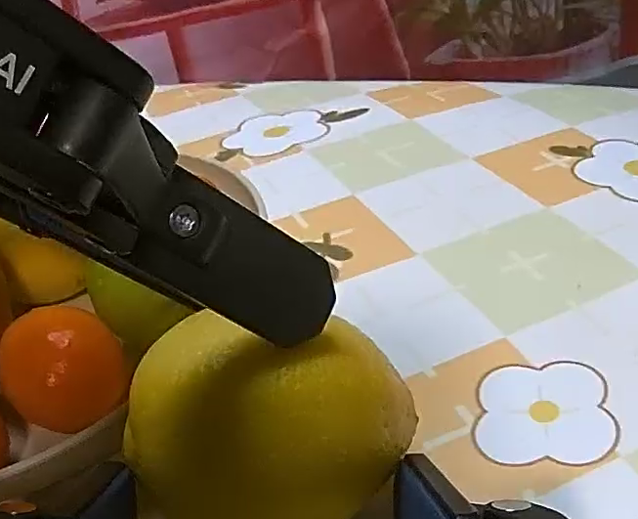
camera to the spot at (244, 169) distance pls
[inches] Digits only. 13.6
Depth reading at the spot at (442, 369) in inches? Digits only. 8.1
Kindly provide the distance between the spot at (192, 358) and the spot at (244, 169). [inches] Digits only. 8.8
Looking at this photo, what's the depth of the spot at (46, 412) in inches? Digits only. 7.3
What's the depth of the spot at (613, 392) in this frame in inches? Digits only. 7.3
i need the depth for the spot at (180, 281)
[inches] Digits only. 4.6
